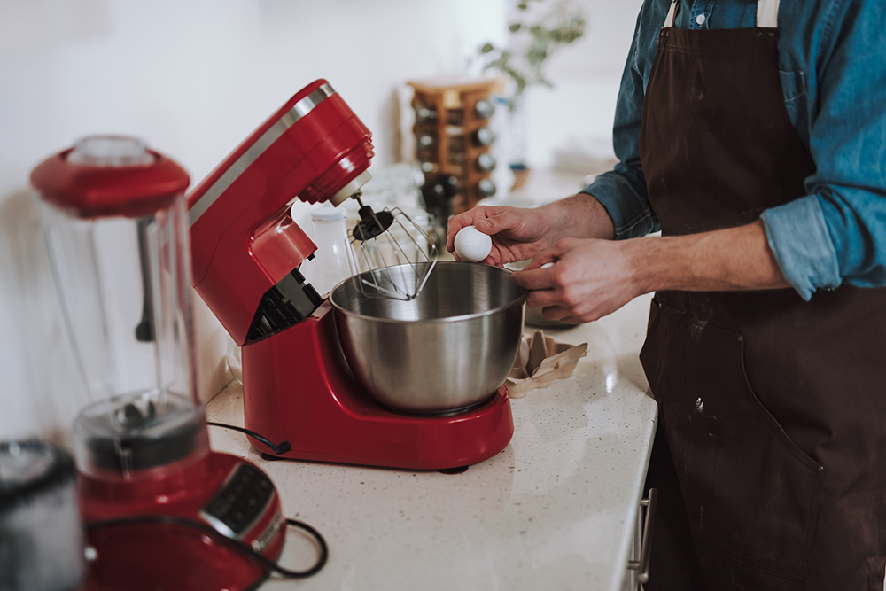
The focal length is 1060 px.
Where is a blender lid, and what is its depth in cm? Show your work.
Position in the image: (109, 178)
Edges: (31, 176), (189, 180)
Size in pixels = √((189 − 31)² + (180 − 176)²) = 158 px
Physical size ≈ 14.3 cm
Depth = focal length × physical size ÷ size in pixels = 1060 × 14.3 ÷ 158 = 95.9 cm
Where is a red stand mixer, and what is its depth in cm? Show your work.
Position in the image: (299, 314)
Edges: (244, 141), (379, 465)
Size in pixels = √((379 − 244)² + (465 − 141)²) = 351 px
Physical size ≈ 40.3 cm
Depth = focal length × physical size ÷ size in pixels = 1060 × 40.3 ÷ 351 = 121.7 cm
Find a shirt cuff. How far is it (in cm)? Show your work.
Position in the image: (803, 245)
Edges: (786, 203), (819, 288)
Size in pixels = √((819 − 786)² + (288 − 203)²) = 91 px
Physical size ≈ 9.9 cm
Depth = focal length × physical size ÷ size in pixels = 1060 × 9.9 ÷ 91 = 115.3 cm
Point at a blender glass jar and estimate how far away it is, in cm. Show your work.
Position in the image: (124, 303)
Edges: (103, 138), (148, 476)
Size in pixels = √((148 − 103)² + (476 − 138)²) = 341 px
Physical size ≈ 34.0 cm
Depth = focal length × physical size ÷ size in pixels = 1060 × 34.0 ÷ 341 = 105.7 cm
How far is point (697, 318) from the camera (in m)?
1.378
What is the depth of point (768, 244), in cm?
116.4
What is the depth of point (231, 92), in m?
1.550
